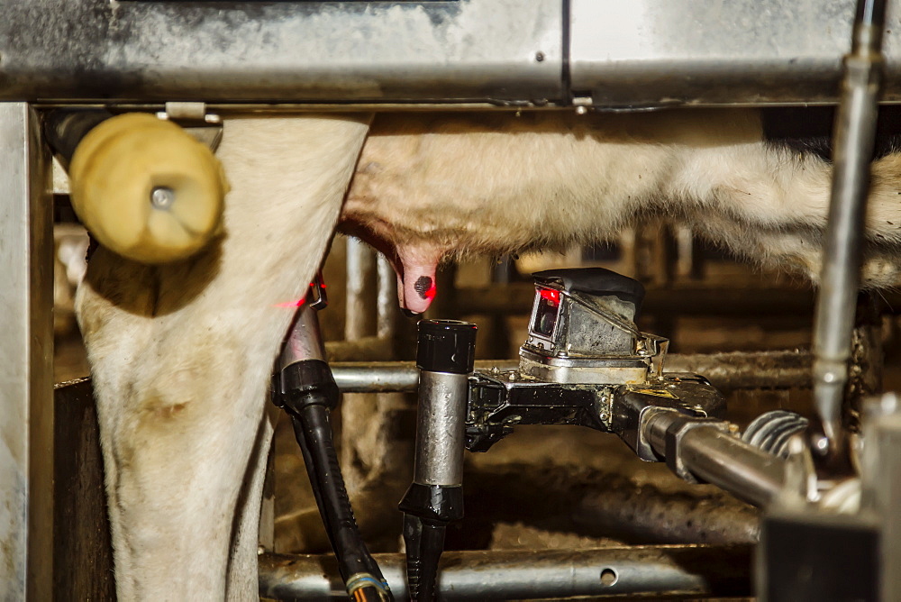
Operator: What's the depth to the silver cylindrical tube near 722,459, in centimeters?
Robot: It's roughly 105.6 cm from the lens.
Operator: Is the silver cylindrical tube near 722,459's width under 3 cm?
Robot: no
